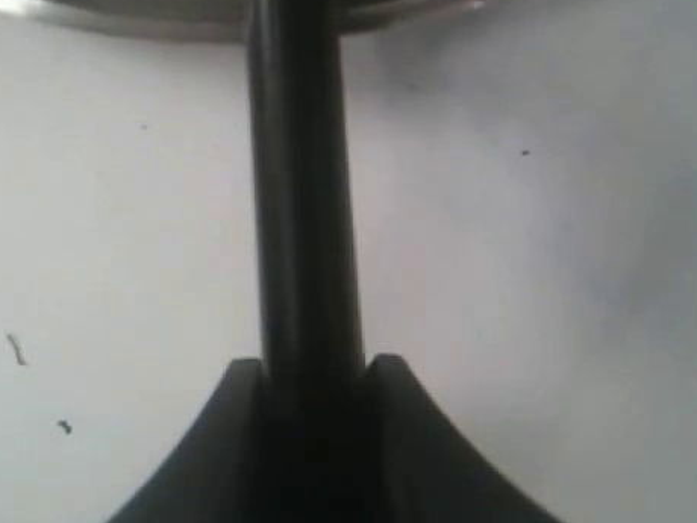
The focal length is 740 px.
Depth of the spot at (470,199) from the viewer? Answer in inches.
It's about 5.2 inches away.
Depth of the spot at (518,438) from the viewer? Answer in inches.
It's about 5.8 inches away.
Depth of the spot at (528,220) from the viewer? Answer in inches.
It's about 5.2 inches away.
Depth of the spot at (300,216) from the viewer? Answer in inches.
It's about 3.9 inches away.
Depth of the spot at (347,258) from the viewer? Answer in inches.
It's about 4.0 inches away.
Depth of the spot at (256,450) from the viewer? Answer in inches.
It's about 3.9 inches away.
